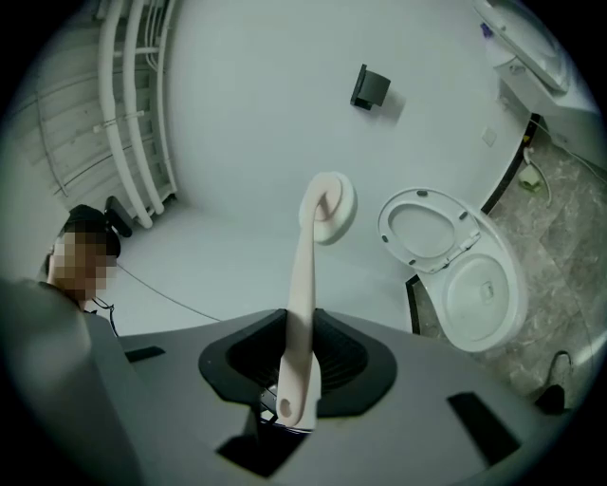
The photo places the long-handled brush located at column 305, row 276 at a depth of 11.3 cm.
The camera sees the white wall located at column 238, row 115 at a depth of 67.5 cm.
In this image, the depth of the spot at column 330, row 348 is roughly 7.8 cm.
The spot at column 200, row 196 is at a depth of 123.9 cm.
